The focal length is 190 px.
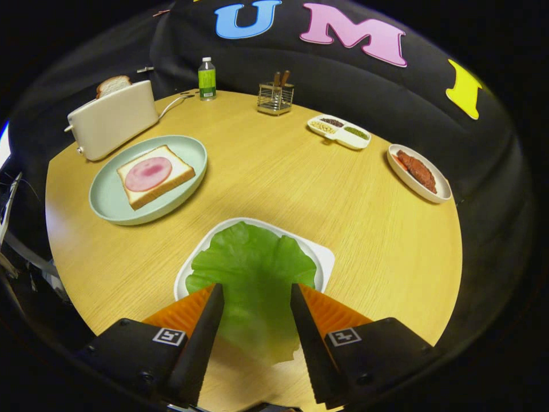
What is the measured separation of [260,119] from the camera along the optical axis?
0.447 m

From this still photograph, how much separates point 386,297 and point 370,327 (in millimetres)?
141

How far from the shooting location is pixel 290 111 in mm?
511

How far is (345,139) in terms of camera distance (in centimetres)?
38.1

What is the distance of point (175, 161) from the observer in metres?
0.254

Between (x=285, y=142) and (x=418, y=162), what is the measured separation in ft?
1.103

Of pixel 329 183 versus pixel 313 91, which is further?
pixel 313 91

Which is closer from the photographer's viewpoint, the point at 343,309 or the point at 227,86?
the point at 343,309

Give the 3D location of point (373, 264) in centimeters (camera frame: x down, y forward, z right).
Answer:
(8.1, 20.0, 12.4)

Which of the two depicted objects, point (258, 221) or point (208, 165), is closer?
point (258, 221)

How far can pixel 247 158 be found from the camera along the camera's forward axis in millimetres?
326

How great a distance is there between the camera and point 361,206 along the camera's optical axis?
265 millimetres

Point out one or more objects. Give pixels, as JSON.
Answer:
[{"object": "leafy greens", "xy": [253, 268]}]

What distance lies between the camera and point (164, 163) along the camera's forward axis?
0.248 metres

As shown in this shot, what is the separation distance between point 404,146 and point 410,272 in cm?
38.1

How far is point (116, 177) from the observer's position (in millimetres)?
242

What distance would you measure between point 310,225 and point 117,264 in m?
0.259

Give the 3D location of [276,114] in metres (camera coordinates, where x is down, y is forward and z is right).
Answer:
(-0.296, 0.472, 0.010)
